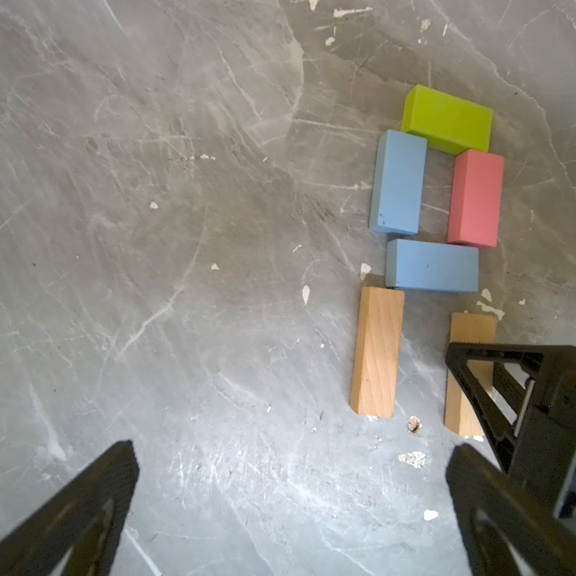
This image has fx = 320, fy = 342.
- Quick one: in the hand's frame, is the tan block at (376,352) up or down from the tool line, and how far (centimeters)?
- Down by 4.2 centimeters
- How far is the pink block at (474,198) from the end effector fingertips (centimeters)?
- About 20.6 centimeters
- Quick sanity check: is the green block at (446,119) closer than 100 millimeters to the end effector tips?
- No
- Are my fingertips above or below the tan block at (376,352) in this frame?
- Below
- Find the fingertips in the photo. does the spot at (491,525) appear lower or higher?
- Lower
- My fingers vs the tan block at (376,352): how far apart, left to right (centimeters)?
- Right by 5.7 centimeters
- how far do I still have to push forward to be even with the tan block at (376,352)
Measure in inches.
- About 3.9 inches
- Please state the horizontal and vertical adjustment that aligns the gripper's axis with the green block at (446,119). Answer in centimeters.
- Right by 10.8 centimeters, then up by 8.0 centimeters
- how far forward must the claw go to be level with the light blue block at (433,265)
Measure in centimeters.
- About 13.1 centimeters
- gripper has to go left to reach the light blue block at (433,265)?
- No
